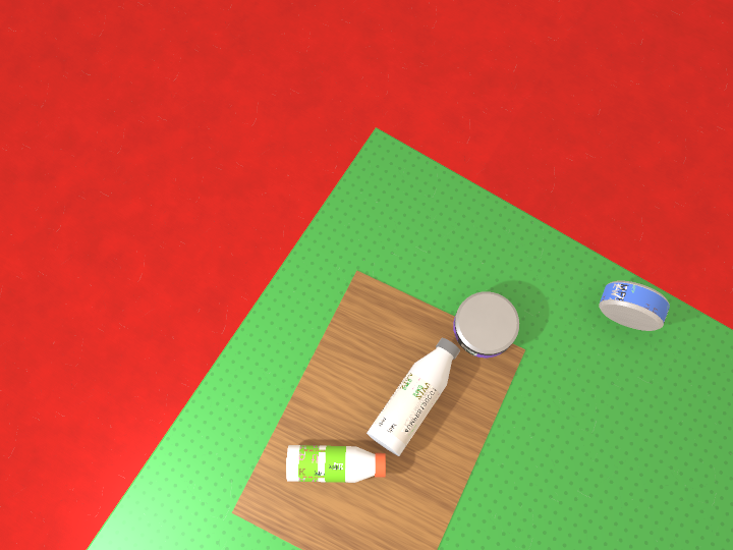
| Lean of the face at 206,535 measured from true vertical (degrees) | 90 |
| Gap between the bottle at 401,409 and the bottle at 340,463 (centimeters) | 0.7 |
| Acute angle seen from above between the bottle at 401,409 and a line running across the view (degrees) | 55 |
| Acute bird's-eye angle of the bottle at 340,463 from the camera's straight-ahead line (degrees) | 89 |
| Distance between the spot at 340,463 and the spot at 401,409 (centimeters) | 10.2 |
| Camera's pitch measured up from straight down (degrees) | 17 |
